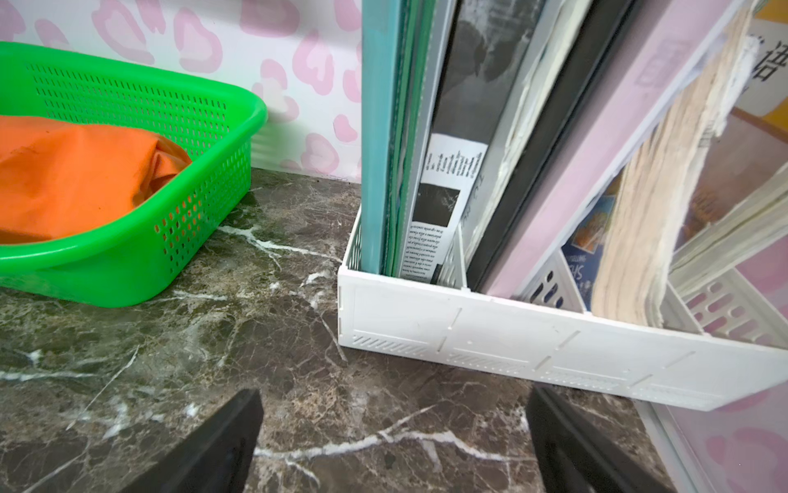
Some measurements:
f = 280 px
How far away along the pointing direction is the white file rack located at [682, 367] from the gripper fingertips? Approx. 8.1 cm
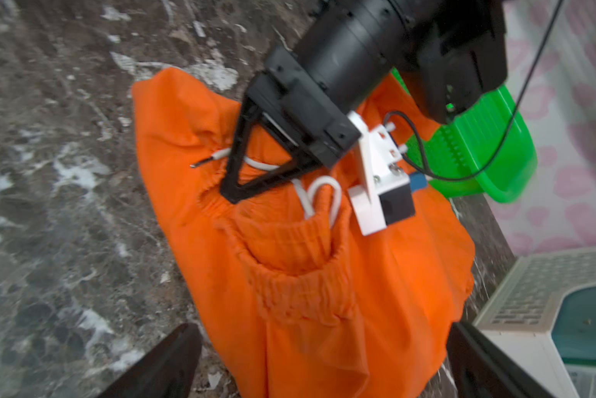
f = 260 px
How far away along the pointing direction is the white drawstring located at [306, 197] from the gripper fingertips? Approx. 7.8 cm
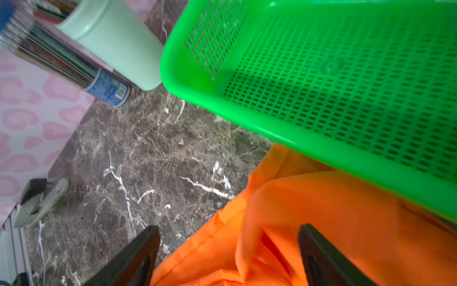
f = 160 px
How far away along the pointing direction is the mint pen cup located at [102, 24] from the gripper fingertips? Approx. 23.5 cm
